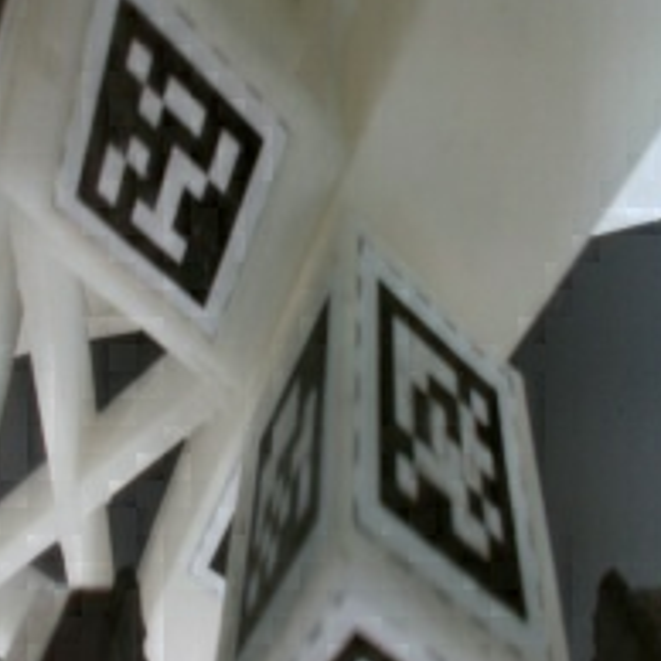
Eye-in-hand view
Work out how far the surface at [580, 233] is from the camera's viewpoint. Round it.
=> The depth is 0.07 m.
Depth estimate for the surface at [332, 175], please. Round it.
=> That's 0.08 m.
For this image, determine the depth of the surface at [557, 635]. Round it.
=> Approximately 0.06 m.
Which is more close to camera, the surface at [39, 366] or the surface at [451, 1]?
=> The surface at [451, 1] is nearer.
is the surface at [42, 103] further away than 0.055 m from cam
=> Yes.
